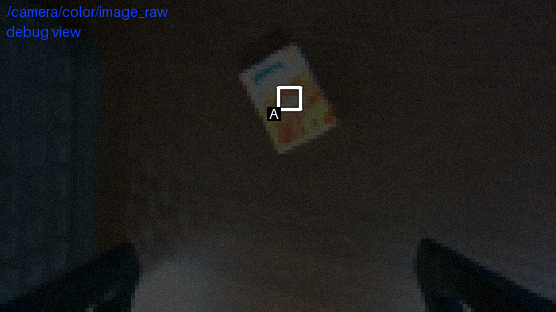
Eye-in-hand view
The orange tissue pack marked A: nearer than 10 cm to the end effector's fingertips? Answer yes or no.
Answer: No.
